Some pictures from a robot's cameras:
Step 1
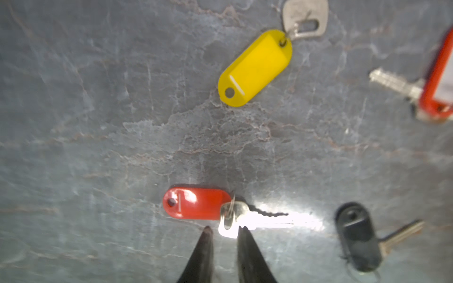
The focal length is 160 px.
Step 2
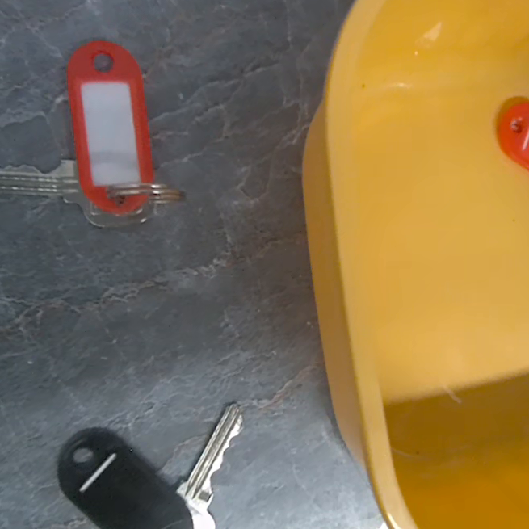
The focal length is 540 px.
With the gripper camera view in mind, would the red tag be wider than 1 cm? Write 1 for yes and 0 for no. 1
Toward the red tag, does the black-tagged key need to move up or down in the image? Up.
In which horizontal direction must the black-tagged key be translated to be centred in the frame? Right.
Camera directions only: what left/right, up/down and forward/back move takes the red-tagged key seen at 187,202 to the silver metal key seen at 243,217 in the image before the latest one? Right by 3.9 cm, down by 1.0 cm and forward by 0.0 cm.
